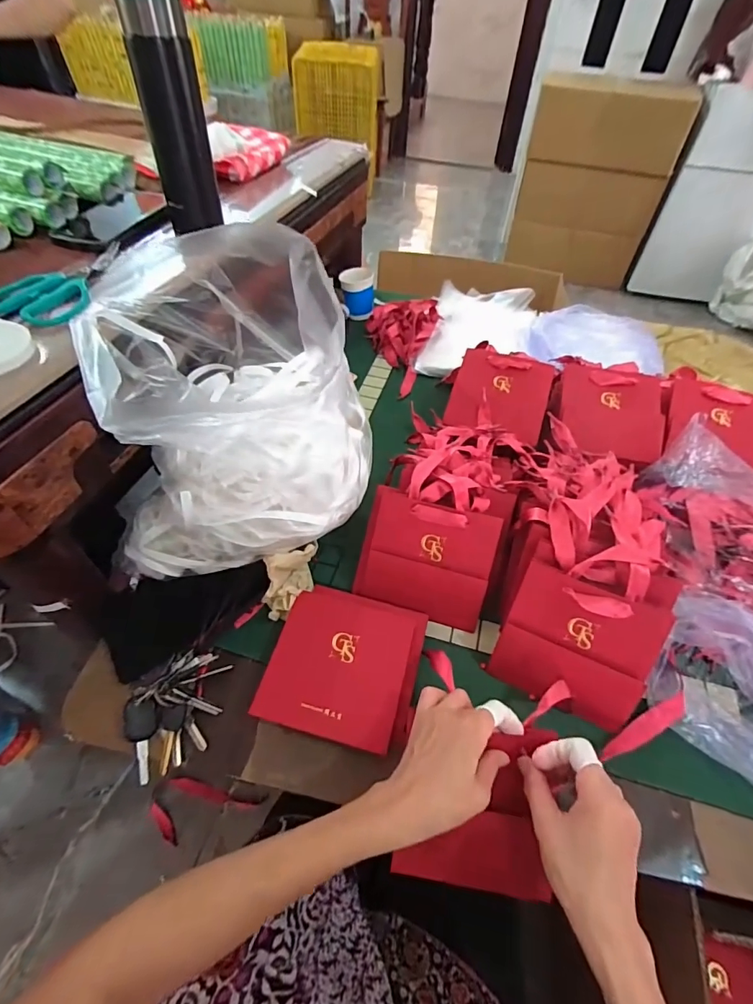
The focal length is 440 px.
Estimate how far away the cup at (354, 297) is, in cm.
90.5
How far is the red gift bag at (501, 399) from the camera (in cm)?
69.8
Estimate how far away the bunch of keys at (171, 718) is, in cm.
45.6
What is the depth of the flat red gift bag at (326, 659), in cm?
47.9
